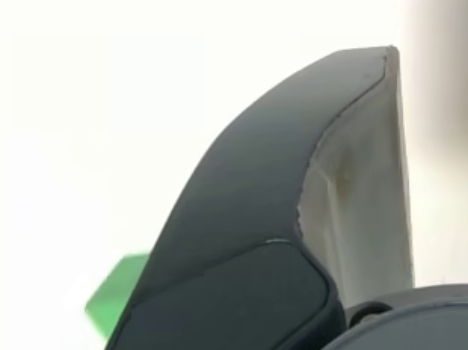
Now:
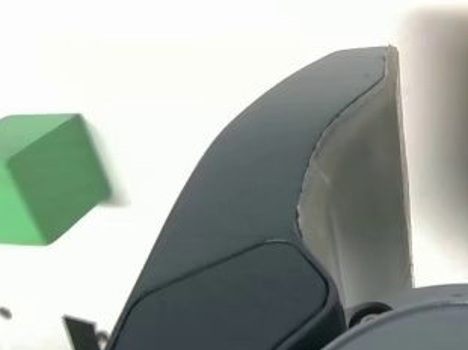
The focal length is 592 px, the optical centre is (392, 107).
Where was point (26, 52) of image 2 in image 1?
[133, 207]
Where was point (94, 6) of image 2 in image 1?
[184, 169]
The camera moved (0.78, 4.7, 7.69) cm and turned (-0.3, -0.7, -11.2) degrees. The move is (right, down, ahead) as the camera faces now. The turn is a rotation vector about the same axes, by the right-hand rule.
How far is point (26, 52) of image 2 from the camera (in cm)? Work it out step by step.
In image 1: (133, 207)
Lens distortion: small
Corrected for the turn = (133, 207) rotated by (0.3, 0.7, 11.2) degrees = (128, 152)
Disparity in x = 128 - 26 = 102 px
Pixels from centre = 128 - 392 = -264 px
Depth = (focal length · move right - pixels from centre · move ahead) / disparity = (592 · 0.78 - (-264) · 7.69) / 102 = (461.76 - (-2030.16)) / 102 = 2491.92 / 102 = 24.4 cm
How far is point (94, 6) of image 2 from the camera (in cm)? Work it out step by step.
In image 1: (184, 169)
Lens distortion: small
Corrected for the turn = (184, 169) rotated by (0.3, 0.7, 11.2) degrees = (184, 125)
Disparity in y = 125 - 6 = 119 px
Pixels from centre = 125 - 107 = 18 px
Depth = (focal length · move down - pixels from centre · move ahead) / disparity = (592 · 4.7 - 18 · 7.69) / 119 = (2782.4 - 138.42) / 119 = 2643.98 / 119 = 22.2 cm
